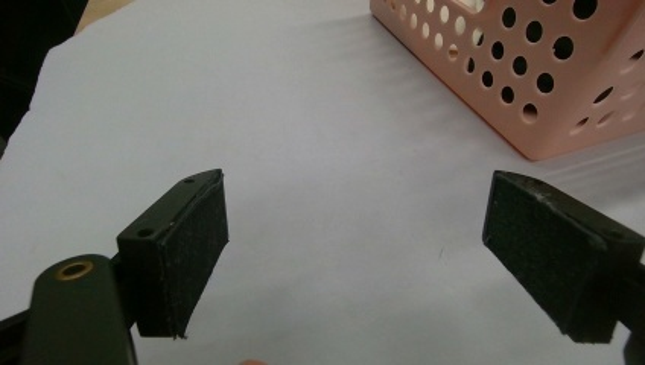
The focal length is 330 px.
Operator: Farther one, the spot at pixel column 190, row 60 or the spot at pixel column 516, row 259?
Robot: the spot at pixel column 190, row 60
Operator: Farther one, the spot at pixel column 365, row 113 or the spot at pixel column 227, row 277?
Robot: the spot at pixel column 365, row 113
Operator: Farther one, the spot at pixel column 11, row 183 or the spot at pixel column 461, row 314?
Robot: the spot at pixel column 11, row 183
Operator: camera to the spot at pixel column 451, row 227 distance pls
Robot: 151 mm
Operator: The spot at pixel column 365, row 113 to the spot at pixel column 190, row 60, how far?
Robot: 142 mm
